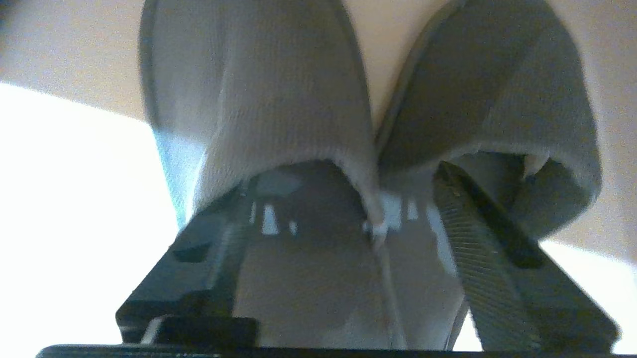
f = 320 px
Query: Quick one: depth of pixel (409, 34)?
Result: 19.2 centimeters
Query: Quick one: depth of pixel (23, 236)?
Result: 16.7 centimeters
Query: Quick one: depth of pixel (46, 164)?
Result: 16.8 centimeters
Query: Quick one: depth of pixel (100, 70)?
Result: 16.6 centimeters
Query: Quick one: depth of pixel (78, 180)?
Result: 17.2 centimeters
